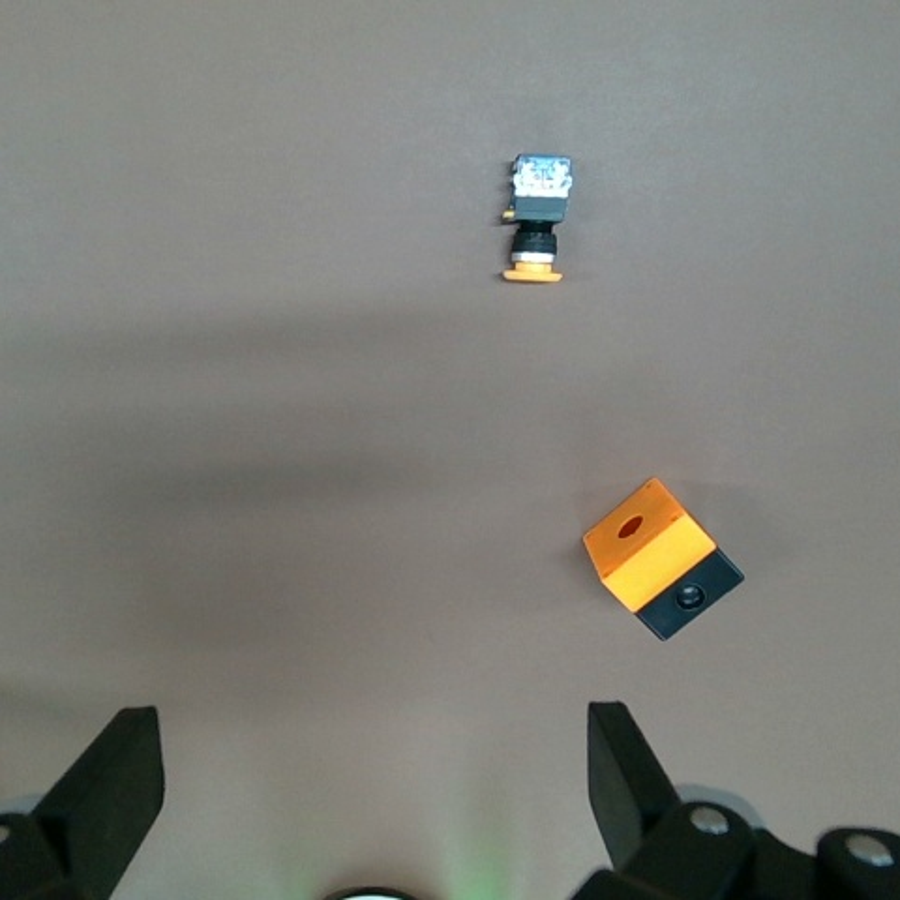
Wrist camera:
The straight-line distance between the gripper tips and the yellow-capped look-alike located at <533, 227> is 14.7 inches.
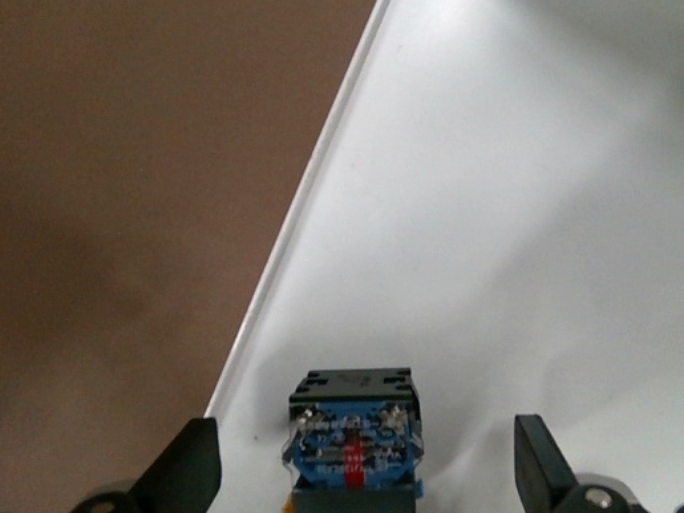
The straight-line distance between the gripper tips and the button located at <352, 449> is 0.9 inches.
